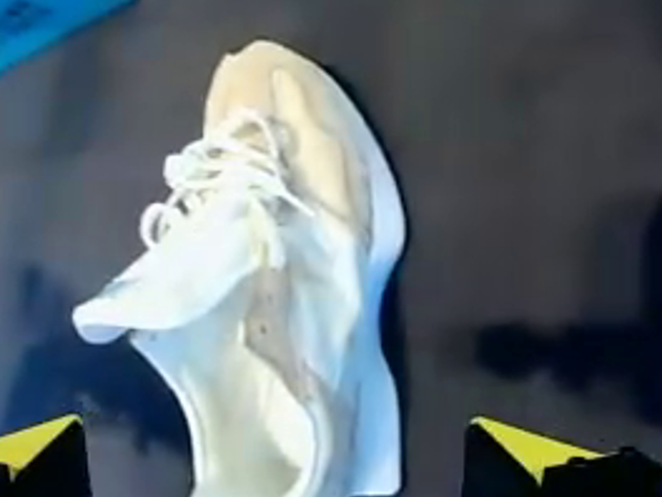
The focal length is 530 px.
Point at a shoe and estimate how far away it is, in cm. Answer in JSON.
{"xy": [252, 297], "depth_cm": 22.6}
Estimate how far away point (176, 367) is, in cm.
26.7
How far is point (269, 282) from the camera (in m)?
0.232
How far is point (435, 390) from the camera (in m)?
0.285
